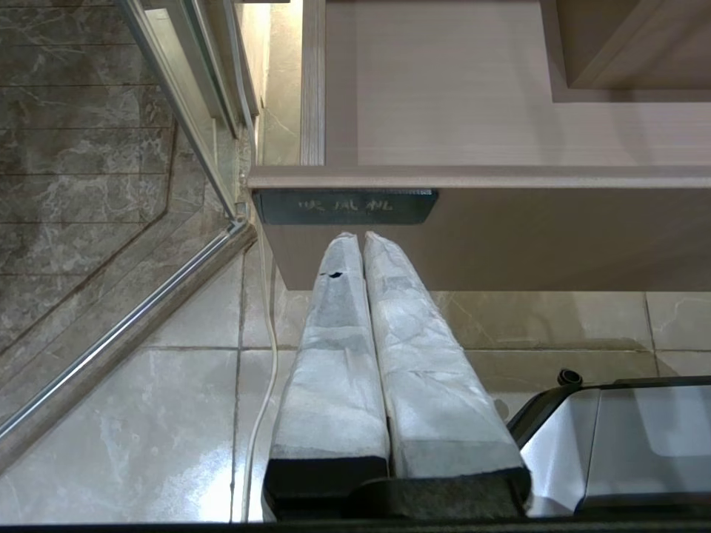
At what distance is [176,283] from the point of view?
2.053 ft

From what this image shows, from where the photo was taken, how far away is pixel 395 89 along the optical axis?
19.05 inches

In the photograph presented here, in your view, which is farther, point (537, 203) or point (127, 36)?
point (127, 36)

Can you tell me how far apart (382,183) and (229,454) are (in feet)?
1.62

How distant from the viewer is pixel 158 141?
0.70m

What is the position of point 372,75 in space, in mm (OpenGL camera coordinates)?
(16, 189, -486)

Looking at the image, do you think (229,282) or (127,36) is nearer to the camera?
(229,282)

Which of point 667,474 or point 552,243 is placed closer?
point 552,243

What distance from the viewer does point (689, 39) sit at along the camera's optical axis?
43.7 cm

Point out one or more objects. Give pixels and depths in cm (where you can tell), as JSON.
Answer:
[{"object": "small dark label", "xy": [344, 206], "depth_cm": 25.8}, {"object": "thin white cable", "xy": [271, 384]}]

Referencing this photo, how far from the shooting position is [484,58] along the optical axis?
49.9 centimetres

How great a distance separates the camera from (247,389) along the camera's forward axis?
0.63 m

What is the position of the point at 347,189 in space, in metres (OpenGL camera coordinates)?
(-0.005, 0.038, -0.243)

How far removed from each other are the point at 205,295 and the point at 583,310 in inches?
20.74

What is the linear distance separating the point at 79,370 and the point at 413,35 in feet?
1.81

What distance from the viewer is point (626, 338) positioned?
2.269 ft

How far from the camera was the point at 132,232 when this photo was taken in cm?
65.7

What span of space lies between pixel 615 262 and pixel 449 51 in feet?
0.88
